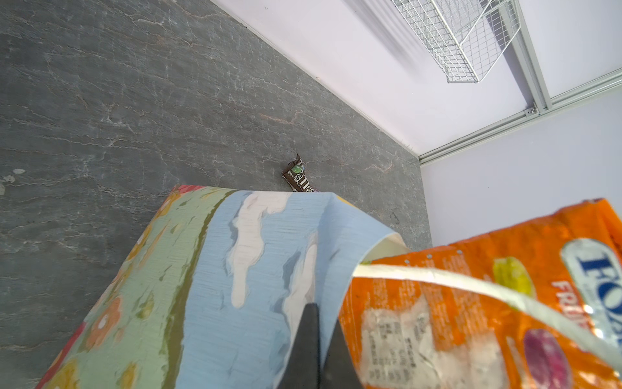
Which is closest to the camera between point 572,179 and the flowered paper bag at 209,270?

The flowered paper bag at 209,270.

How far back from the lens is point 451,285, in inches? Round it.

Around 3 in.

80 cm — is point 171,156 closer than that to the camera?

Yes.

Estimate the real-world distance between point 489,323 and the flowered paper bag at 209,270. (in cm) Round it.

Around 13 cm.

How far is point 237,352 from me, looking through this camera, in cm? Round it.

Around 9 cm.

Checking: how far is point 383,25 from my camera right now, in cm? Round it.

Around 51 cm.

